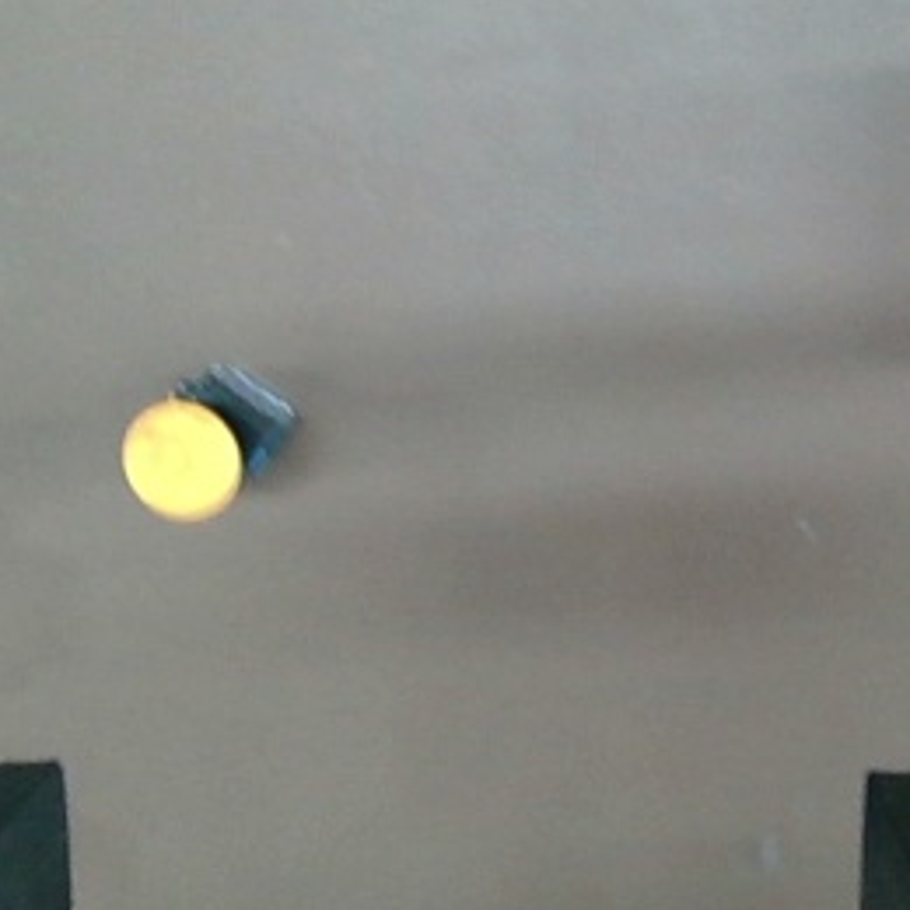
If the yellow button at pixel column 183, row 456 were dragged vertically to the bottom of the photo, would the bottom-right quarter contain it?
no
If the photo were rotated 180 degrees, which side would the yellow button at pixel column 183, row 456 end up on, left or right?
right
